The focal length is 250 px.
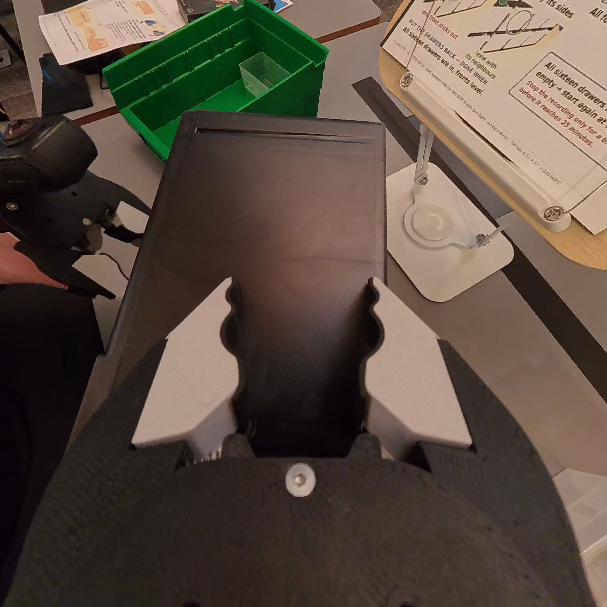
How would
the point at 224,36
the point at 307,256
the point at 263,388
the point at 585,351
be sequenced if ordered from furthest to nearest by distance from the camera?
the point at 224,36, the point at 585,351, the point at 307,256, the point at 263,388

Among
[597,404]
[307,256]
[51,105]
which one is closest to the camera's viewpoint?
[307,256]

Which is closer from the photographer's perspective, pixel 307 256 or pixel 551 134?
pixel 307 256

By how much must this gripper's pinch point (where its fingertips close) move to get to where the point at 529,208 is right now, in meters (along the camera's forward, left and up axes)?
(0.068, -0.196, 0.068)

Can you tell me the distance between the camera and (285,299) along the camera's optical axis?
14.2 centimetres

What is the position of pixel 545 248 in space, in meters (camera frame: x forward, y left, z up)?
(0.394, -0.374, 0.084)

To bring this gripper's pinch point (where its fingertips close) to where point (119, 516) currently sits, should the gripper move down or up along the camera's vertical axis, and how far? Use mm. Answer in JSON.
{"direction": "down", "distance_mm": 53}

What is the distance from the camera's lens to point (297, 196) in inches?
6.46

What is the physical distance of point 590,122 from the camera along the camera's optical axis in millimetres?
201

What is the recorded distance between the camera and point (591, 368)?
0.339m

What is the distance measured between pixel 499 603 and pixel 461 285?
0.401m

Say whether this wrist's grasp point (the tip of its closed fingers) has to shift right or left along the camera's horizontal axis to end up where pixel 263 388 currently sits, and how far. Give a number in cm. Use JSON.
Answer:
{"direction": "left", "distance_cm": 2.1}

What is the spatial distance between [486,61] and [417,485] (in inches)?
13.64

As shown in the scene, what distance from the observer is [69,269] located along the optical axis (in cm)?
21.2

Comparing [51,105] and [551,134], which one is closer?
[551,134]

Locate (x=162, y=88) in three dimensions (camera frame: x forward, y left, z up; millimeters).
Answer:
(446, 247, 376)

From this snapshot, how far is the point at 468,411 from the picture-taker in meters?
0.067

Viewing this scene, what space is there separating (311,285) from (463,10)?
1.031 ft

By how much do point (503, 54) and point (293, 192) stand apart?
0.243 meters

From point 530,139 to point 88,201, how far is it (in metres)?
0.388

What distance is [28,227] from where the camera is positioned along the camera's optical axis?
19.2 cm

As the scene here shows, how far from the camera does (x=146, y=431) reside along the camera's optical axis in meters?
0.061

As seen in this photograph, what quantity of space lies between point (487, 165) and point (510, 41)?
10.6 cm

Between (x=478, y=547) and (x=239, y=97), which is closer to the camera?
(x=478, y=547)

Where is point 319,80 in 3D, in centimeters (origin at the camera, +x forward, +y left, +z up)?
(42.6, -2.7, 37.4)

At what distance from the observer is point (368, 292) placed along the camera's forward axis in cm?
13.5

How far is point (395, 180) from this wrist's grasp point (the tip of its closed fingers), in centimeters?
37.9
